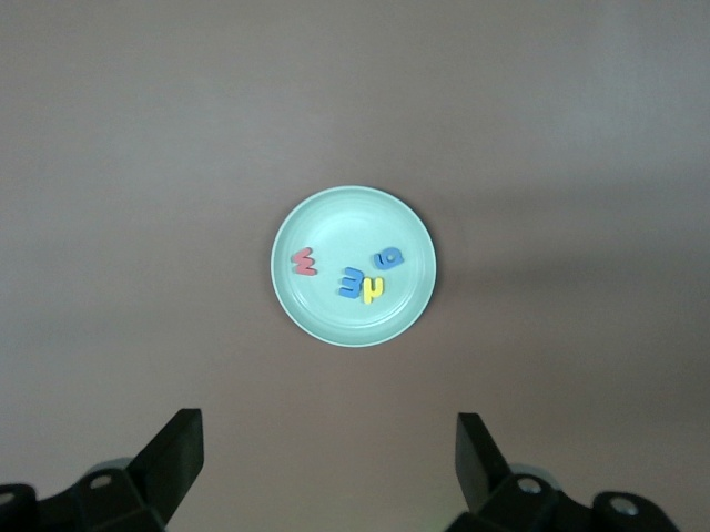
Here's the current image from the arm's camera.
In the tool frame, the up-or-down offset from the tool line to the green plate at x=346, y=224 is 8.7 centimetres up.
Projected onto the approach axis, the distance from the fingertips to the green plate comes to 37.6 centimetres.
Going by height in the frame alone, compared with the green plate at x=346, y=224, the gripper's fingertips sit lower.
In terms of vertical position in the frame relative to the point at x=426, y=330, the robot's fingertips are further down.
